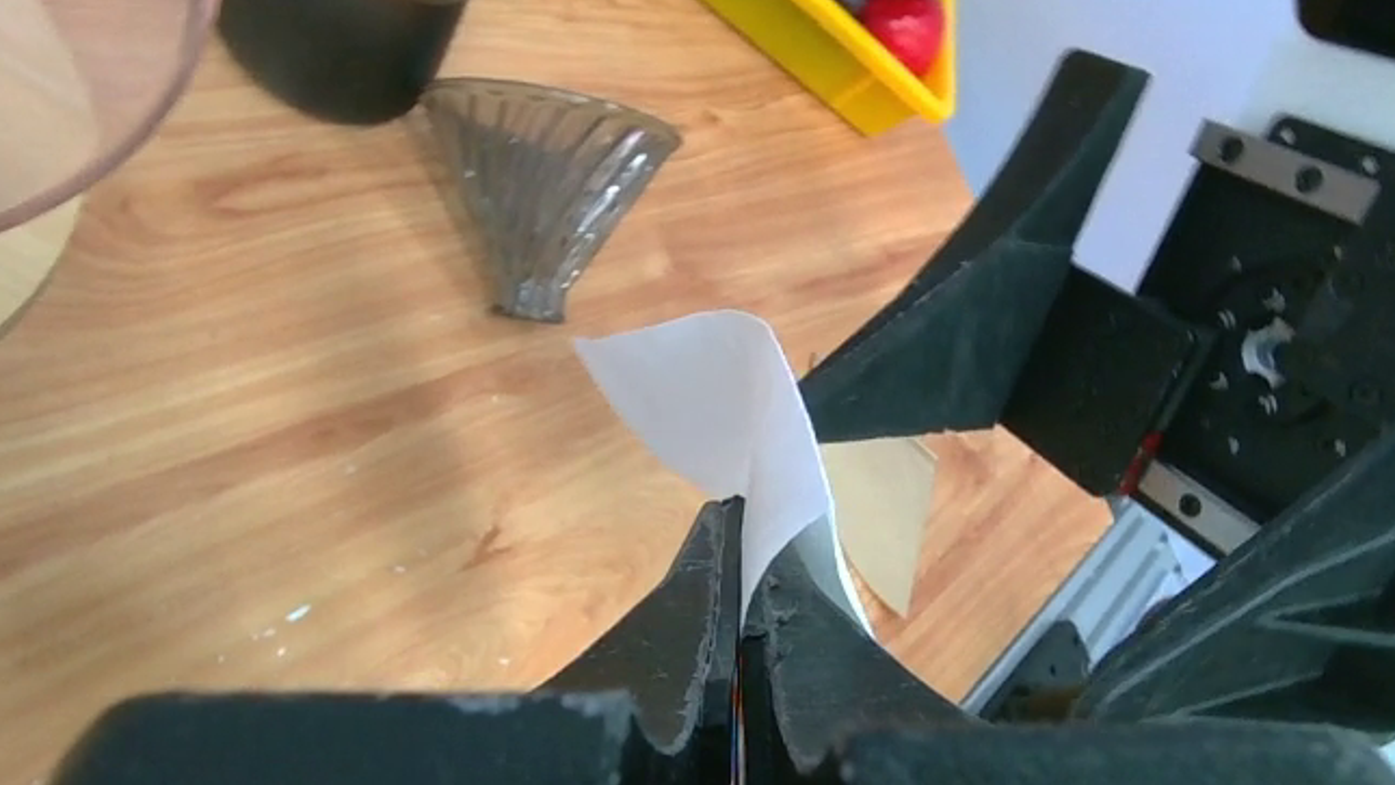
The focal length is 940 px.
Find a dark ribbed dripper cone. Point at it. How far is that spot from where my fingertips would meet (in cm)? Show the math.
Where the fingertips would meet: pixel (739, 522), depth ≈ 14.9 cm
Dark ribbed dripper cone: pixel (556, 154), depth ≈ 35.7 cm
Forward = object depth − fingertip depth = 35.7 − 14.9 = 20.8 cm
Right of the fingertips ≈ -7.2 cm
Down from the fingertips ≈ -11.6 cm
Total distance = √(forward² + right² + down²) = √(20.8² + (-7.2)² + (-11.6)²) = 24.9 cm
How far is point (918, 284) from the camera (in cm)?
22.5
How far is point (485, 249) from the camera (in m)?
0.403
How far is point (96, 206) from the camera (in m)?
0.306
